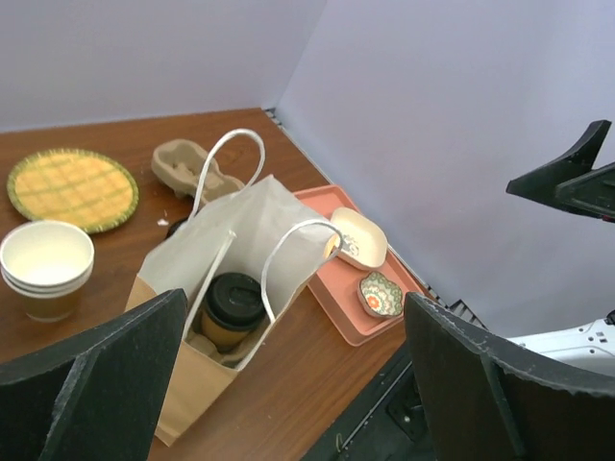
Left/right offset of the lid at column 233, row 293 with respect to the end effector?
Left by 0.096 meters.
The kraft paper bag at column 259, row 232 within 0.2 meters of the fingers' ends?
No.
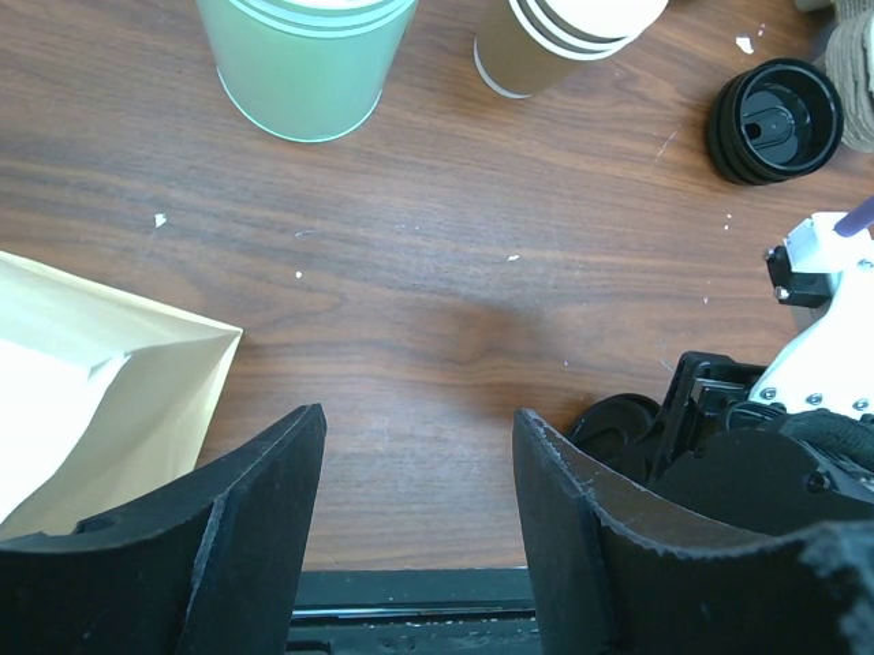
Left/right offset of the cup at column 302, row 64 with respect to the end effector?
Left by 0.056 meters.
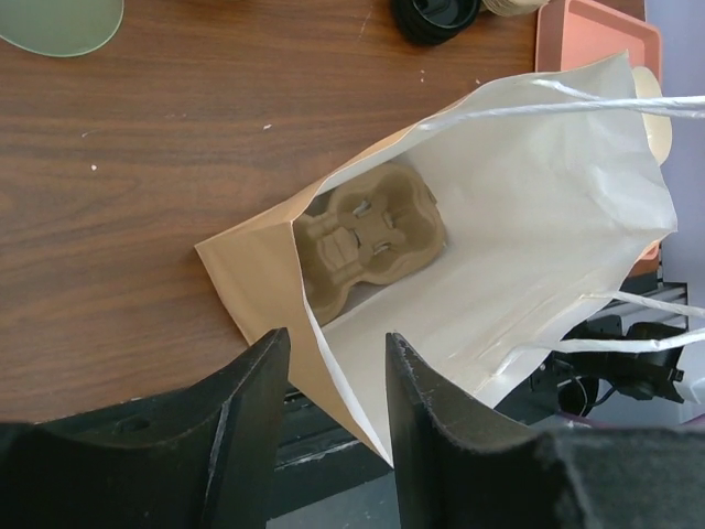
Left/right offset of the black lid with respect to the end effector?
Right by 0.083 meters.
